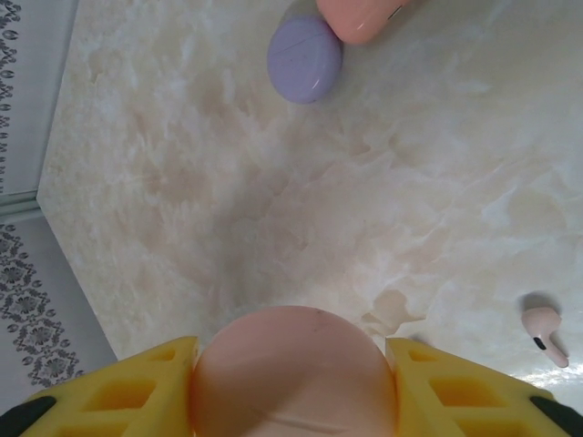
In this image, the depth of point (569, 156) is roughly 15.9 cm.
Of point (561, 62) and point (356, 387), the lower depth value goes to point (356, 387).
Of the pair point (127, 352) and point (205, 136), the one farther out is point (127, 352).
